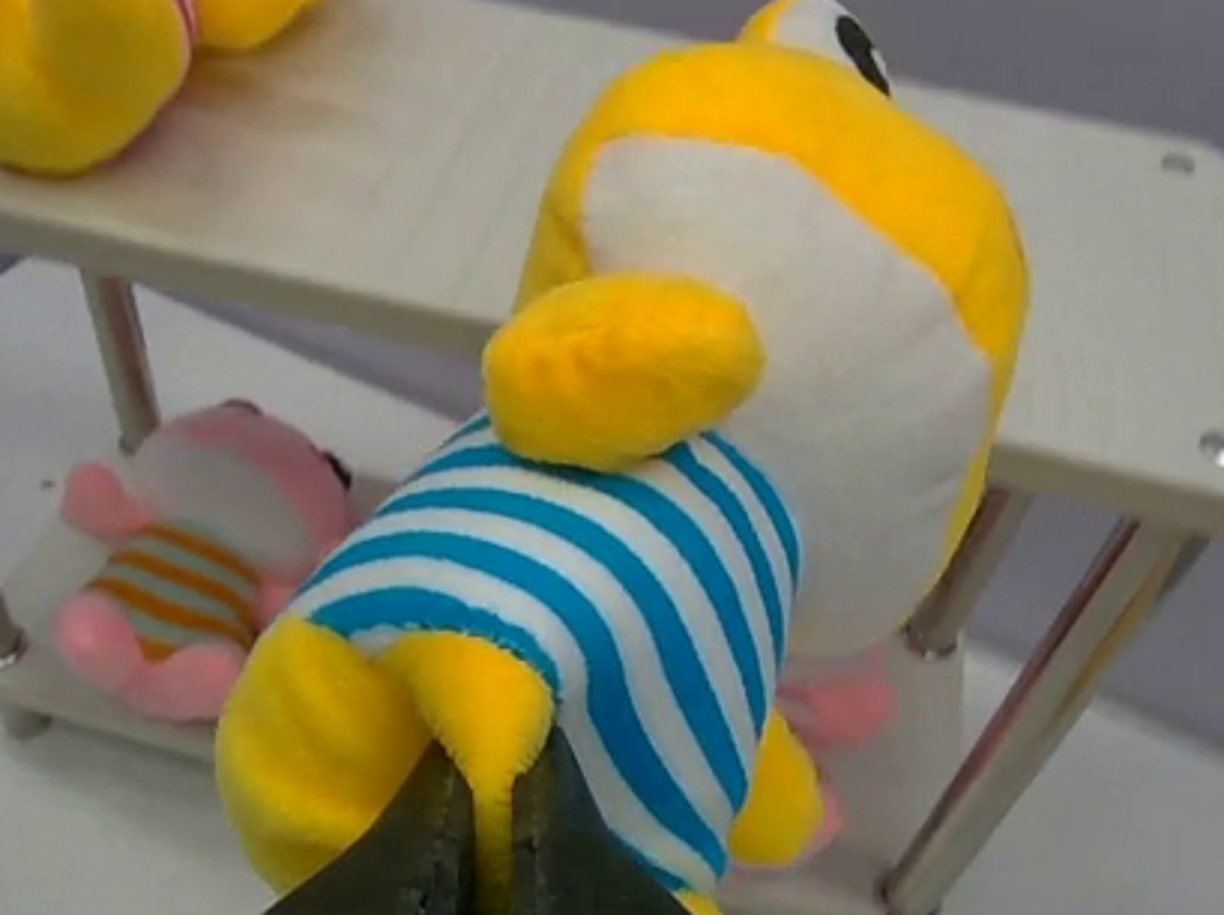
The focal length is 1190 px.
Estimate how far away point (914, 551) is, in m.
0.213
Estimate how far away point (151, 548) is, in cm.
54.2
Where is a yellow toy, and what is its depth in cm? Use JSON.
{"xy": [713, 482], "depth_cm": 17.7}
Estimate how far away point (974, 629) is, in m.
0.713
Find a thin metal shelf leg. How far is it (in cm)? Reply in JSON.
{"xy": [1141, 560], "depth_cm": 35.3}
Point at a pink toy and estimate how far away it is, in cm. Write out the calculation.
Position in the image: (222, 512)
Opposite edges: (86, 676), (270, 418)
Span in pixels = sqrt((270 - 86)^2 + (676 - 418)^2) = 317 px
Real span: about 15.1 cm
Distance = focal length * real span / span in pixels = 1190 * 15.1 / 317 = 56.7 cm
